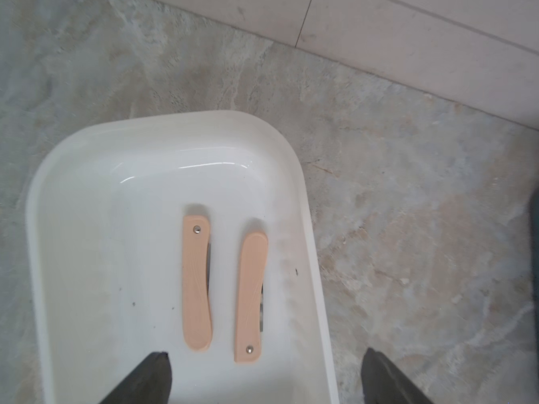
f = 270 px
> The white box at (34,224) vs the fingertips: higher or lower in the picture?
Higher
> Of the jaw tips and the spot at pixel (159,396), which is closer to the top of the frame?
The jaw tips
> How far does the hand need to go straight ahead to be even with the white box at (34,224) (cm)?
7 cm
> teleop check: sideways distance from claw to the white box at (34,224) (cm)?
Left 13 cm
